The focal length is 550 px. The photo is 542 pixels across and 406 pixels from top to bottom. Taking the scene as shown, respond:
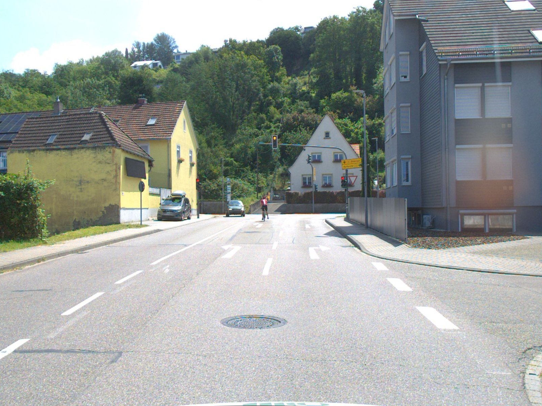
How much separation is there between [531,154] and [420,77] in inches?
284

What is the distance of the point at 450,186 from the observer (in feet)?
81.0

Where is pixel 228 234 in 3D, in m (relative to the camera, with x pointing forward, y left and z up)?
(24.22, 1.89, -1.35)

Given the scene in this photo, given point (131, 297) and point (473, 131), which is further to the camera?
point (473, 131)

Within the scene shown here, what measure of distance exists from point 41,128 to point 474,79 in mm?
27805

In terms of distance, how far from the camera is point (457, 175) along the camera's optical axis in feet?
81.1

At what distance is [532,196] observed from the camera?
24450 millimetres

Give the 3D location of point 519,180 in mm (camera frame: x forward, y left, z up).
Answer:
(24476, -10970, 955)

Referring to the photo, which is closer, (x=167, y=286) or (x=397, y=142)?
(x=167, y=286)

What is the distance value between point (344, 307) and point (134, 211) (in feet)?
96.4

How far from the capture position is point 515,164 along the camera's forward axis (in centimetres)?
2451

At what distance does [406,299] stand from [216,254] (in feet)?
26.3

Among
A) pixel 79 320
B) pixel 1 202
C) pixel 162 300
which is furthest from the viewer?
pixel 1 202

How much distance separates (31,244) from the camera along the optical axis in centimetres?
1719

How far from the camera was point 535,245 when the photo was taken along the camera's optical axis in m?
16.9

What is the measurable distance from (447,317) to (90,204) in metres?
29.9

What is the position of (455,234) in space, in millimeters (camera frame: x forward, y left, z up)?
(20719, -6902, -1126)

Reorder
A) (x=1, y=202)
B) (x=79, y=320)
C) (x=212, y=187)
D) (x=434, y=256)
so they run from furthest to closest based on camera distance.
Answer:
(x=212, y=187)
(x=1, y=202)
(x=434, y=256)
(x=79, y=320)

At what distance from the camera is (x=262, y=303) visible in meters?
8.31

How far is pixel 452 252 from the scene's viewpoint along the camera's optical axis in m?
15.6

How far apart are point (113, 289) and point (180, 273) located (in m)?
2.20

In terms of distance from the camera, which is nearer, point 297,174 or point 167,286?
point 167,286

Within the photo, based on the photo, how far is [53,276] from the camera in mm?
11679
